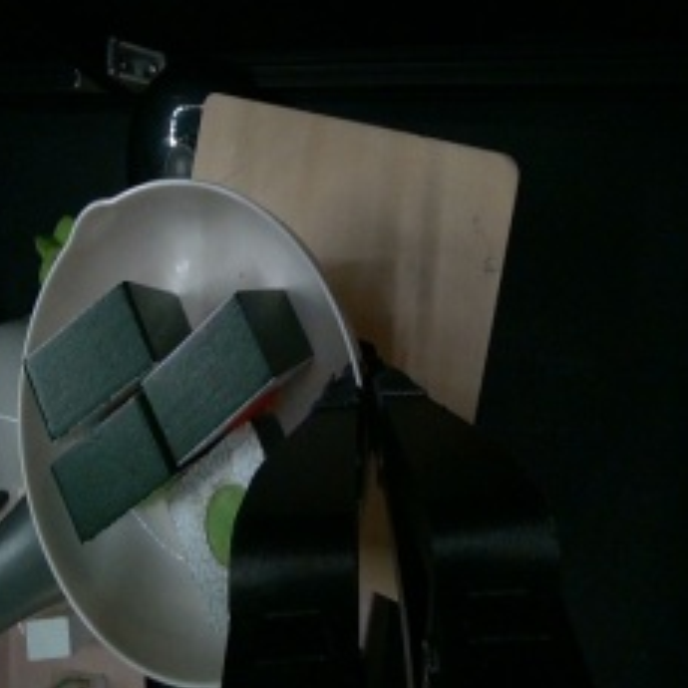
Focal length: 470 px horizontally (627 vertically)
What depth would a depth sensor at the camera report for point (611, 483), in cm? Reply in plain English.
It's roughly 32.0 centimeters from the lens.
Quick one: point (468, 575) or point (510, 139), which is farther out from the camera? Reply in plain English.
point (510, 139)
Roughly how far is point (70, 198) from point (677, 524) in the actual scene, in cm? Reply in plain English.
Roughly 51.1 centimeters in a straight line.
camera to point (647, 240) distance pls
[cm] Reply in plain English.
Looks like 31.0 centimeters.
